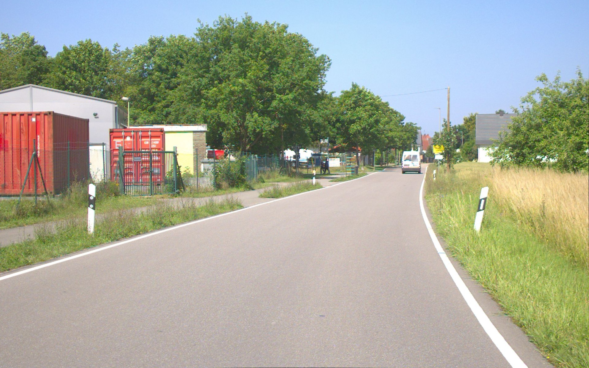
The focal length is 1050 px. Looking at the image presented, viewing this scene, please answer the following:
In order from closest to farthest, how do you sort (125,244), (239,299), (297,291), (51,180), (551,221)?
(239,299), (297,291), (125,244), (551,221), (51,180)

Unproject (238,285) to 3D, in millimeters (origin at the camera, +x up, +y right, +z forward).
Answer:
(-1273, -661, 12769)

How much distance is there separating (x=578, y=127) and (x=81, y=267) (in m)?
30.6

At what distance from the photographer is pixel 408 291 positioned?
39.9 ft

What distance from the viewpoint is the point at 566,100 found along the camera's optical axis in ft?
140

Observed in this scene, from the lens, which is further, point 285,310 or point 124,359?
point 285,310

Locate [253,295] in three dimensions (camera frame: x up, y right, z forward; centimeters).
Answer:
(-128, -43, 1174)

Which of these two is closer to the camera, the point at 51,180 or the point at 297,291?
the point at 297,291

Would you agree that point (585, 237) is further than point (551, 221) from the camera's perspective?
No

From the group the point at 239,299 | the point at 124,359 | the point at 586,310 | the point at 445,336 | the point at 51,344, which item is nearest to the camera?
the point at 124,359

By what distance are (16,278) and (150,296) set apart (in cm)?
273

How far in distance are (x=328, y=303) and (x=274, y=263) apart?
4.44 m

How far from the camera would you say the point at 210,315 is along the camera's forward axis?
33.2 feet

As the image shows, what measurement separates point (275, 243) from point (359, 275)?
5.28 m

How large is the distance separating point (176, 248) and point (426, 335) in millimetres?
9484

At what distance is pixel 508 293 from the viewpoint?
11.5 m

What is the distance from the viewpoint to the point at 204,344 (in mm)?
8636

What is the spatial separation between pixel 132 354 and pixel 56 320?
197cm

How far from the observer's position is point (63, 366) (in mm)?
7715

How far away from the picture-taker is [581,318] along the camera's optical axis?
9.52 meters

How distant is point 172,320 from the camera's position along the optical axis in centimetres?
996

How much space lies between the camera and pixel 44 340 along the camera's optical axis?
8.87 meters

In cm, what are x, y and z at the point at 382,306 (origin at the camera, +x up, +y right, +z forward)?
(-130, 93, 1088)
